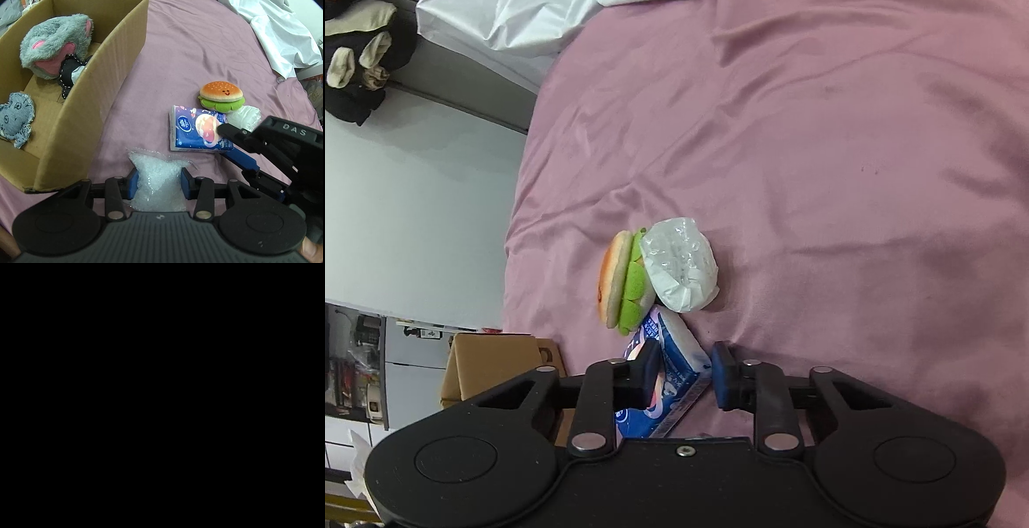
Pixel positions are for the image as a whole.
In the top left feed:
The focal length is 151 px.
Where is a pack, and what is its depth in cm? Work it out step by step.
Position in the image: (193, 129)
Edge pixels: (200, 151), (201, 108)
Apparent size = √((201 − 200)² + (151 − 108)²) = 43 px
True size ≈ 4.7 cm
Depth = focal length × true size / apparent size = 151 × 4.7 / 43 = 16.5 cm
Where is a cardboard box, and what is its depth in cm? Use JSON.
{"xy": [84, 113], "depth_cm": 8.7}
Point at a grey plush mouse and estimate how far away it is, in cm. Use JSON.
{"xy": [55, 44], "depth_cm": 10.0}
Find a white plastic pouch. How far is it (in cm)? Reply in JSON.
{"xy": [245, 118], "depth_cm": 16.1}
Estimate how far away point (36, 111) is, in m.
0.136
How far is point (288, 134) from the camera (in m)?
0.076
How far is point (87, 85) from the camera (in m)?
0.078
